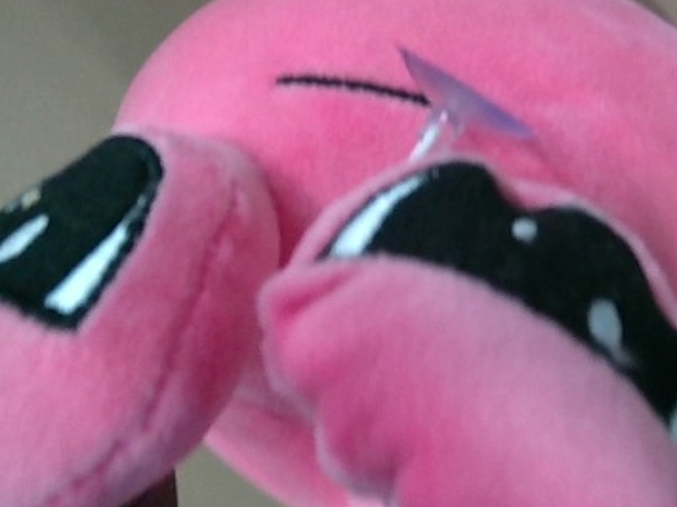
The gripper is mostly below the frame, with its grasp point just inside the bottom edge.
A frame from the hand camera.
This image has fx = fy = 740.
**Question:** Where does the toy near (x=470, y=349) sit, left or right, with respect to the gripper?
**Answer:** right

